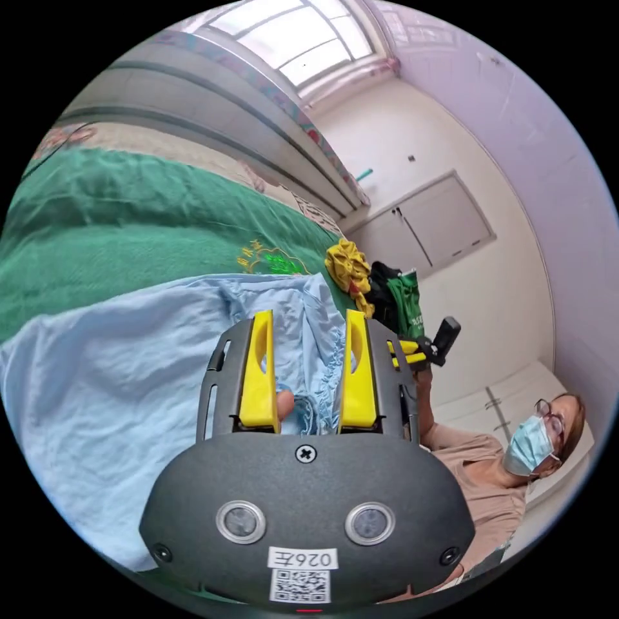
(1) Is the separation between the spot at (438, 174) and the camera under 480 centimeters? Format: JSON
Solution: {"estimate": true}
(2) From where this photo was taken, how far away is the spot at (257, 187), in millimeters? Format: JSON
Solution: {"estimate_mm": 708}
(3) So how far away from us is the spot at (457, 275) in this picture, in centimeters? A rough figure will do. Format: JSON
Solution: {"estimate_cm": 263}
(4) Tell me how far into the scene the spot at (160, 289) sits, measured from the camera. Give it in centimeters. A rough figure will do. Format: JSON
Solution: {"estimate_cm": 23}
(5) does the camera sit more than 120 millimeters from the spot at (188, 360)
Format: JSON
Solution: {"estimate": true}
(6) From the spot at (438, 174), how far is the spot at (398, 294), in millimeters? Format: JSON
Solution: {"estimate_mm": 3231}
